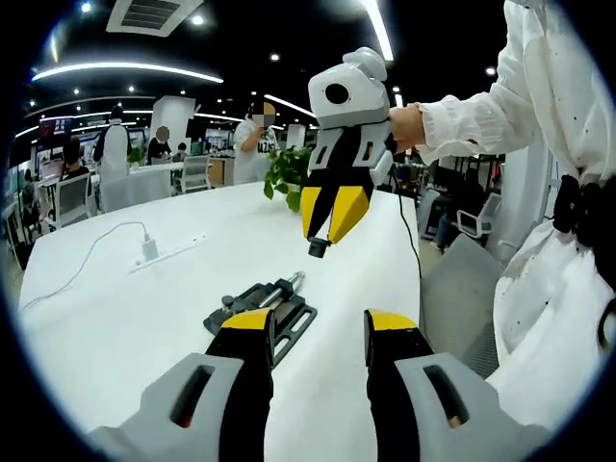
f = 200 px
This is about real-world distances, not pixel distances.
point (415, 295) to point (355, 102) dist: 16 inches
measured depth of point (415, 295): 16 inches
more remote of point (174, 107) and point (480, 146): Point (174, 107)
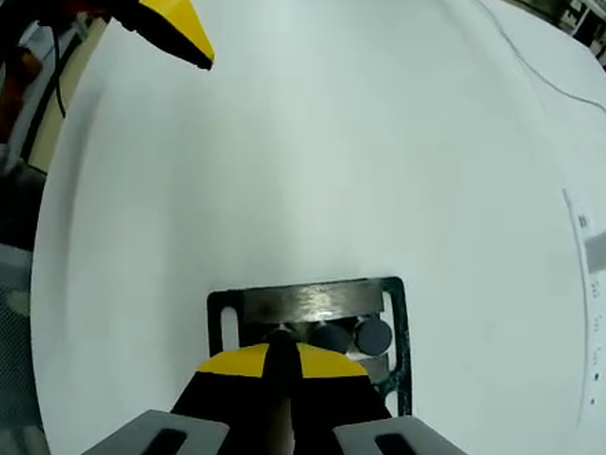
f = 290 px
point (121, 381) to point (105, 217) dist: 5 inches
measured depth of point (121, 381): 7 inches
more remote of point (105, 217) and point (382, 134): Point (382, 134)
